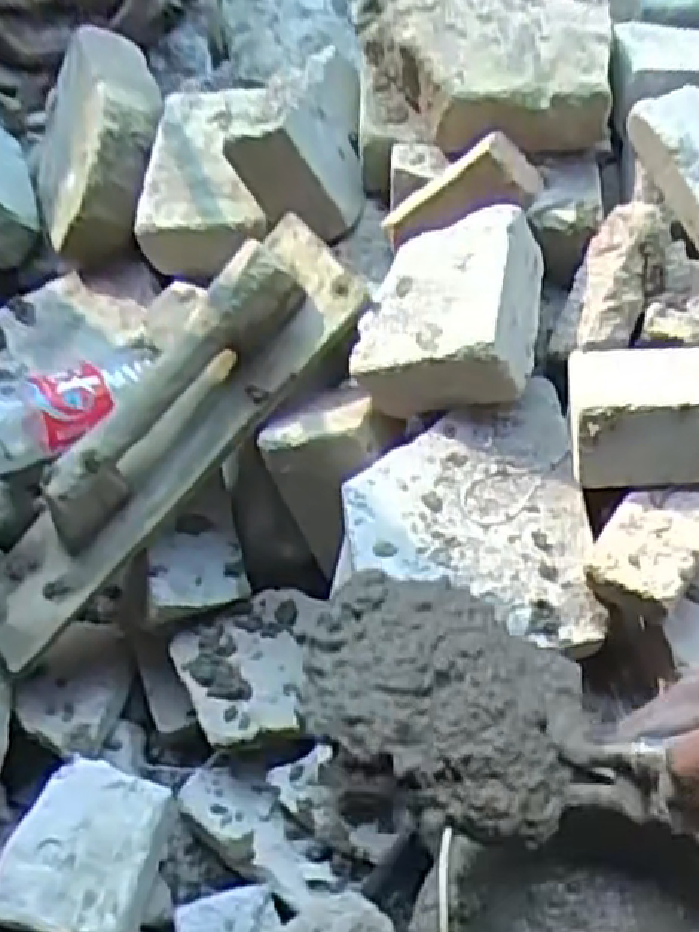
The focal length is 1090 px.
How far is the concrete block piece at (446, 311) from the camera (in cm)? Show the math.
Edge pixels: (482, 208), (482, 405)
True size ≈ 17.3 cm
Size in pixels = 405 - 208 = 197 px
Depth = focal length × true size / size in pixels = 1090 × 17.3 / 197 = 95.7 cm
